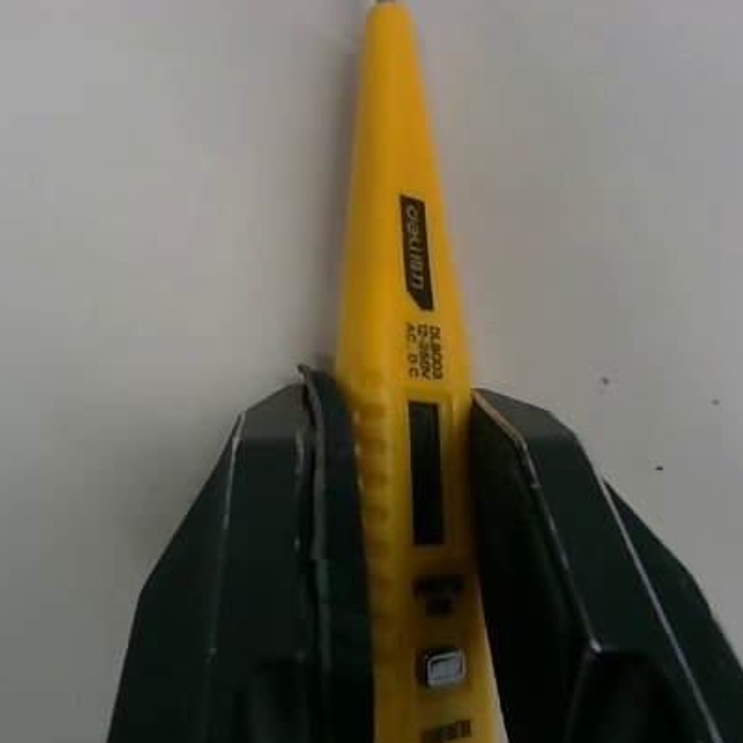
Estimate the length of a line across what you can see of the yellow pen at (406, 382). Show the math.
Real span ≈ 1.8 cm
Edge pixels: (338, 387), (469, 378)
Span in the image = √((469 - 338)² + (387 - 378)²) = 131 px
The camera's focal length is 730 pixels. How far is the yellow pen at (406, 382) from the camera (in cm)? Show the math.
Distance = focal length × real span / span in the image = 730 × 1.8 / 131 = 10.0 cm
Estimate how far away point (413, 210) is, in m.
0.101
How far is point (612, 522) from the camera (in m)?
0.067
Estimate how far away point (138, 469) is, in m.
0.094
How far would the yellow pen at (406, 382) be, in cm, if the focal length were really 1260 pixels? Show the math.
Distance = focal length × real span / span in the image = 1260 × 1.8 / 131 = 17.3 cm
